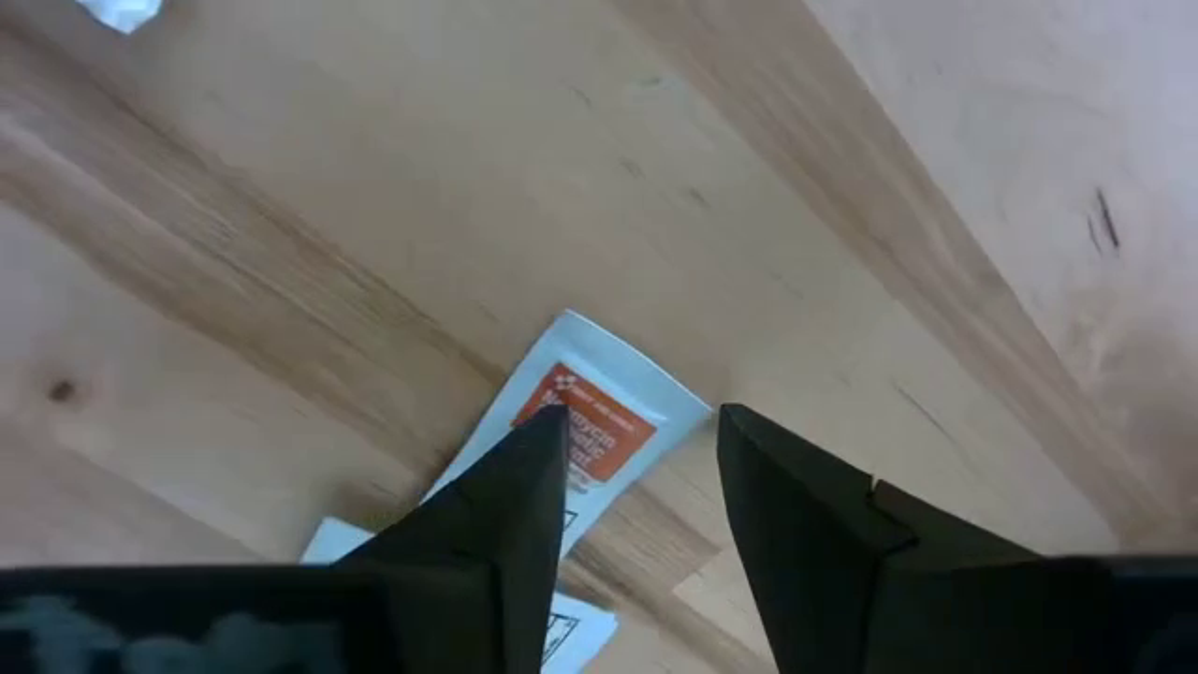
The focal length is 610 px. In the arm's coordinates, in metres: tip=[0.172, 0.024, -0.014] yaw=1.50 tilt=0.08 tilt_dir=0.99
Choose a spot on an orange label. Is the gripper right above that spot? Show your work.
Orange label: at (598, 416)
Spot straight below the gripper: (654, 434)
Offset right in the picture ~ -0.010 m
Offset up in the picture ~ 0.004 m
Picture right, in the arm's axes = (cos(yaw), sin(yaw)) = (cos(1.50), sin(1.50)) = (0.071, 0.997)
Picture up, in the arm's axes = (-sin(yaw), cos(yaw)) = (-0.997, 0.071)
Move = offset right * picture right + offset up * picture up = -0.010 * (0.071, 0.997) + 0.004 * (-0.997, 0.071) = (-0.005, -0.010) m
Target = tip + move = (0.172, 0.024) + (-0.005, -0.010) = (0.167, 0.014) m
Length of the move = sqrt((-0.005)**2 + (-0.010)**2) = 0.011 m
Lined up (within 0.02 m)? 0.011 < 0.02, so yes
